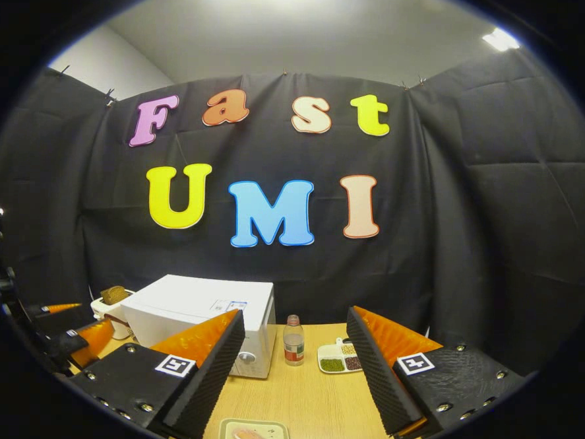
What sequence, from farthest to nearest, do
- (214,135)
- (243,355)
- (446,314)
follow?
(214,135) → (446,314) → (243,355)

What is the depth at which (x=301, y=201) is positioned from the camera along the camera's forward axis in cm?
84.9

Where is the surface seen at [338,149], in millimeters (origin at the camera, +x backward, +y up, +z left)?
(-851, 343, -198)

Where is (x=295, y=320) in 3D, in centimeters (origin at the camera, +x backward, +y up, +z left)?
(-49.2, -29.8, -0.8)

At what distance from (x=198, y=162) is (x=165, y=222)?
13.05 inches

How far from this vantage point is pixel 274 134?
0.837m

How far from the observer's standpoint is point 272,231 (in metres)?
0.845

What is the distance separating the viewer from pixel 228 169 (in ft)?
2.727

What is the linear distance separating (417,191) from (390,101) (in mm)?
552

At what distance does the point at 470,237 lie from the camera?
0.557m

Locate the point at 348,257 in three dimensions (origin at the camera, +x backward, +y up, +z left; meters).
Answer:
(-0.848, -0.178, -0.235)

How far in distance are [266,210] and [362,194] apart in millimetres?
411

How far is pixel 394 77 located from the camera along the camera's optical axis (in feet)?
3.019

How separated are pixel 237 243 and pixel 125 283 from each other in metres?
0.622

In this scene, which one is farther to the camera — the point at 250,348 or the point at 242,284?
the point at 242,284

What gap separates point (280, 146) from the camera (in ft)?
2.759

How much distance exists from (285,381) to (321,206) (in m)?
0.726

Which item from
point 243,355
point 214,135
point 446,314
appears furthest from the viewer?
point 214,135

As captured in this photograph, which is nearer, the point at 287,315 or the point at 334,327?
the point at 334,327

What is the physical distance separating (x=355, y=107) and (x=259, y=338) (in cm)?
108.5

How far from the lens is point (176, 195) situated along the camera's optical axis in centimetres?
81.6

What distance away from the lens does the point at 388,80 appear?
36.16 inches
